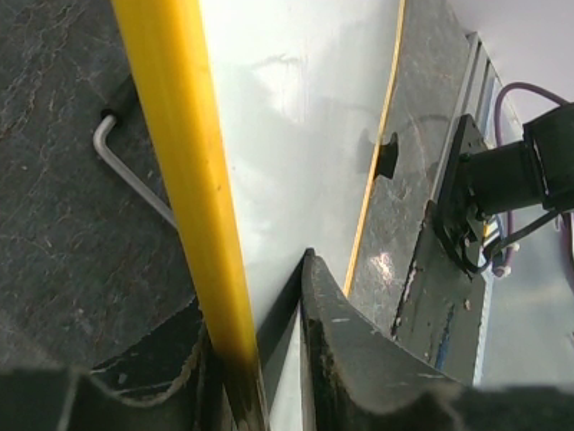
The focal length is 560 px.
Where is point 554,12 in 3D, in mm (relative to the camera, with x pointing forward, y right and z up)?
(711, 340, 259)

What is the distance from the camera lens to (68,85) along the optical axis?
0.227m

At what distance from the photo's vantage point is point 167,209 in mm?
253

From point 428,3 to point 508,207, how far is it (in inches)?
10.23

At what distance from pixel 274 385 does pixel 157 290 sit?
12.5cm

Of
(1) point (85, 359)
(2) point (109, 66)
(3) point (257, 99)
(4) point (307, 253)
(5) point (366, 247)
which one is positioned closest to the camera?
(3) point (257, 99)

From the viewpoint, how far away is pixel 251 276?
95 millimetres

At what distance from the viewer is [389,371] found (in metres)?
0.078

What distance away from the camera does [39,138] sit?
21.1cm

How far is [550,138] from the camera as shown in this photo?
480mm

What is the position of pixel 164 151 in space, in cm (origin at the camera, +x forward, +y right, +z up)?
(6.7, -1.5, 0.8)

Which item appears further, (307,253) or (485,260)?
(485,260)

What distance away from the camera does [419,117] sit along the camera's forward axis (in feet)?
1.742

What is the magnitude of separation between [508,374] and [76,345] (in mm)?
460

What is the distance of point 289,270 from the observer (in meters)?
0.128

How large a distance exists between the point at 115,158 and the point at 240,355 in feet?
0.528

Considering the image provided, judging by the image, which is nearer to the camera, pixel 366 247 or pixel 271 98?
pixel 271 98

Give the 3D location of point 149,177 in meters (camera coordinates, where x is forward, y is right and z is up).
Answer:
(0.250, -0.061, 0.017)

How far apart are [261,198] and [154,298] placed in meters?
0.154

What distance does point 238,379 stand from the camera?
100 millimetres

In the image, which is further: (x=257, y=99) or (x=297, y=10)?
(x=297, y=10)

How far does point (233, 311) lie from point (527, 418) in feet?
0.192

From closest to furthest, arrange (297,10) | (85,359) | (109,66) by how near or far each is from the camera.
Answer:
(297,10) → (85,359) → (109,66)
